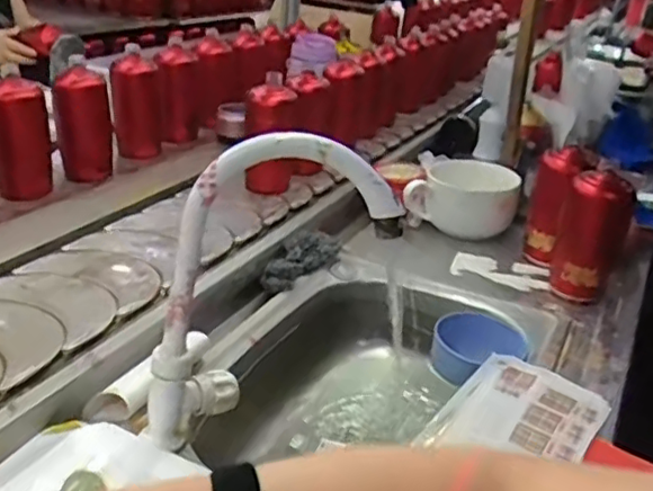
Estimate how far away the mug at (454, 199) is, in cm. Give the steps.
Endpoints: (402, 199), (519, 199)
Physical size ≈ 18.9 cm
Size in pixels = 519 − 402 = 117 px
Focal length ≈ 680 px
Distance from the camera = focal length × physical size / size in pixels = 680 × 18.9 / 117 = 109.8 cm
